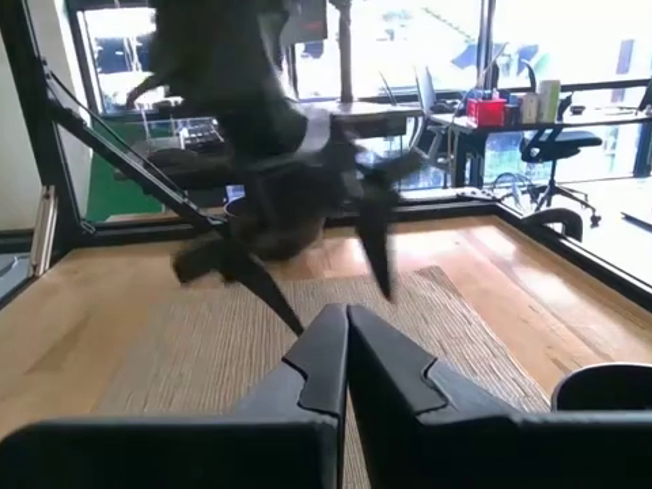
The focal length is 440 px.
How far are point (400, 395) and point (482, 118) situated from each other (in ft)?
8.380

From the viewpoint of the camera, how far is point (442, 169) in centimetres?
297.5

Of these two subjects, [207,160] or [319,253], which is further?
[207,160]

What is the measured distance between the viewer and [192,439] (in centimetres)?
3.4

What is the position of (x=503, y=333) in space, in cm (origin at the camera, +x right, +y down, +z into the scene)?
(17.2, 8.6, 43.5)

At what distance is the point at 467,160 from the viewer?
286.8 centimetres

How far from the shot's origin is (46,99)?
0.618 metres

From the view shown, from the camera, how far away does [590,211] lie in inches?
127.23

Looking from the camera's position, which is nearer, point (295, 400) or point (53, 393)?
point (295, 400)

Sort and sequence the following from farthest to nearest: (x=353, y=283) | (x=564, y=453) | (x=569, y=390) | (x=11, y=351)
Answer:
1. (x=353, y=283)
2. (x=11, y=351)
3. (x=569, y=390)
4. (x=564, y=453)

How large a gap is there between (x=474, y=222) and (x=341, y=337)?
71.0cm

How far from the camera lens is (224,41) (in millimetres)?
197

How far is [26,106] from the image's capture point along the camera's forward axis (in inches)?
24.28

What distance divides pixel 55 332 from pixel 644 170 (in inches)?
171.18

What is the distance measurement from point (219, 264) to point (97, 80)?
11.618 feet

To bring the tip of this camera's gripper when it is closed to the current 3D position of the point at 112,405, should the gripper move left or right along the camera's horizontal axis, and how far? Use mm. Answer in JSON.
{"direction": "left", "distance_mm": 180}

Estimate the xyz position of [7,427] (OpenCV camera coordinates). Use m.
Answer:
(-0.247, 0.141, 0.328)

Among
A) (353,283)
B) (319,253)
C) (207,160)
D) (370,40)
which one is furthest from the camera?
(370,40)

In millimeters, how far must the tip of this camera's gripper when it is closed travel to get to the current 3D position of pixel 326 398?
48

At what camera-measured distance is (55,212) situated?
67.2 centimetres

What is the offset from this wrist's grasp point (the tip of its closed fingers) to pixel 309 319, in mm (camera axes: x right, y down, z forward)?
(-25, 62, 362)

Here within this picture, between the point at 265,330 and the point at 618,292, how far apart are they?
1.293ft

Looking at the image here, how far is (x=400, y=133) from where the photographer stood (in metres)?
1.185

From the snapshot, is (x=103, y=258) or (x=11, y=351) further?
(x=103, y=258)

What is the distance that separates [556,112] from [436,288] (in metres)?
2.240

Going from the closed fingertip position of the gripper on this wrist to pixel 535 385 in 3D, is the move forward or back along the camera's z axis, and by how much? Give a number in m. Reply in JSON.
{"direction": "forward", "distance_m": 0.253}

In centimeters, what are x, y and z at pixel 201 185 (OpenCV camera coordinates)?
(-28.2, -13.4, 99.1)
